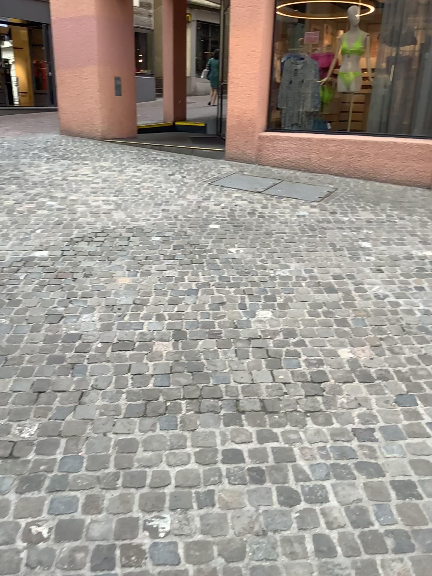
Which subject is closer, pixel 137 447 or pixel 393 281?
pixel 137 447

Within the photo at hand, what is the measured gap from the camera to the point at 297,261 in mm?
3652

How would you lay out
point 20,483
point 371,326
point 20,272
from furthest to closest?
point 20,272, point 371,326, point 20,483

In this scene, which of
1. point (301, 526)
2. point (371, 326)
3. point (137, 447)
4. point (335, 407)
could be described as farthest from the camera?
point (371, 326)

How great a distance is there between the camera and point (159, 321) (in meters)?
2.87

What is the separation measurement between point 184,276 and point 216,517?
1933mm

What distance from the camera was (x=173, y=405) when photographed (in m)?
2.21

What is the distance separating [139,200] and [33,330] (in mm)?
2515

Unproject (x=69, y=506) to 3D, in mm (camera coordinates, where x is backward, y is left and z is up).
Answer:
(-1713, 520, -804)

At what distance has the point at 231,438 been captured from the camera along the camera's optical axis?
2018 mm

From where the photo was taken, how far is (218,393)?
7.52 ft

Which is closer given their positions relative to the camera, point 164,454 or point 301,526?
point 301,526

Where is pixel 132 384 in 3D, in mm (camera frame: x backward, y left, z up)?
(-2350, 405, -506)

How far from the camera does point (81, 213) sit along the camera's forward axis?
15.2 feet

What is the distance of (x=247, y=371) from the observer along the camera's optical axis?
96.5 inches

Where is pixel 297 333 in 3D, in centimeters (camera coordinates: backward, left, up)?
(-276, -47, -30)

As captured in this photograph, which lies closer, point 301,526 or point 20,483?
point 301,526

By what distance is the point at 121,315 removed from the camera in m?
2.93

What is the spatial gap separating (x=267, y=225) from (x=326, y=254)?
0.78 metres

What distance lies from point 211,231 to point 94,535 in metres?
2.91

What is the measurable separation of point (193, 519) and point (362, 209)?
3.94 metres

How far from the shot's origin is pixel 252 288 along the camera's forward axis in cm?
325

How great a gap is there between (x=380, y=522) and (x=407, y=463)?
32 centimetres
